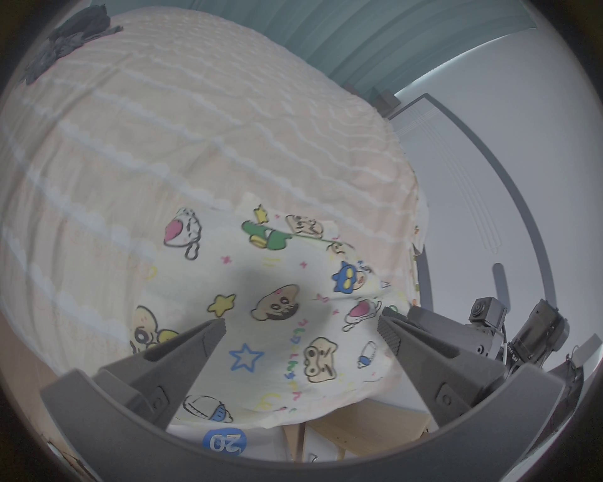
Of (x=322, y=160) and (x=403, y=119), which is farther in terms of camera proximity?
(x=403, y=119)

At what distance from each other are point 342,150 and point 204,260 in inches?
15.86

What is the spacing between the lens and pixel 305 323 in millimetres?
153

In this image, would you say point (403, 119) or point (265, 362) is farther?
point (403, 119)

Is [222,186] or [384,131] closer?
[222,186]

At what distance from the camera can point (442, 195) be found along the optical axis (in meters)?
0.527

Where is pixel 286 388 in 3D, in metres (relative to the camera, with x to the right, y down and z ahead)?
(-0.013, 0.135, 0.118)

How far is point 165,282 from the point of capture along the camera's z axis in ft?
0.353

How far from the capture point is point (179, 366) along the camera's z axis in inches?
1.82

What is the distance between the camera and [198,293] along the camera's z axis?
0.113m

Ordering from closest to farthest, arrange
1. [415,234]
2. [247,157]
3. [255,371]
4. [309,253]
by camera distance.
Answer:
[255,371] < [309,253] < [247,157] < [415,234]

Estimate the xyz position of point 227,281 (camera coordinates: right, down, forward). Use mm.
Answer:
(-60, 33, 123)

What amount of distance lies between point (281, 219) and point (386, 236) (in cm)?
24.3

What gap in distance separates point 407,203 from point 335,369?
0.403 meters

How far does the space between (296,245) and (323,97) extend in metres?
0.640

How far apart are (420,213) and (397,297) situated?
1.305 feet

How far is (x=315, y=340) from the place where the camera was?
15.2 cm

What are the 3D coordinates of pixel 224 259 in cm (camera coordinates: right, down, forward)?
(-6.2, 1.5, 12.5)

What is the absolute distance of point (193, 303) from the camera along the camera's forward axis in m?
0.109

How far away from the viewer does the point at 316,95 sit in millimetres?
455

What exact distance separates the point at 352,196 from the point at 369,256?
125mm

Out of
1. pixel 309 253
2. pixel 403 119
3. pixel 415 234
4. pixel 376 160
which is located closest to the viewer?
pixel 309 253

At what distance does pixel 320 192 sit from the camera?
0.275 m
